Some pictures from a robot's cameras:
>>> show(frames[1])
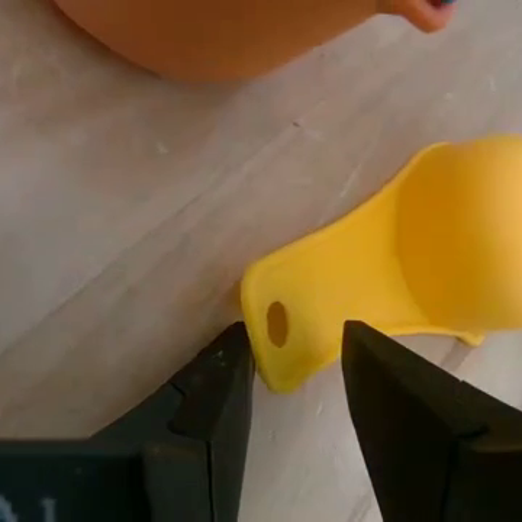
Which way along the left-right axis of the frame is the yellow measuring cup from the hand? right
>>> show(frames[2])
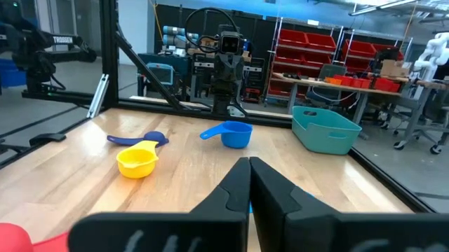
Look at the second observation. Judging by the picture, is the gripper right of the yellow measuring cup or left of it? right
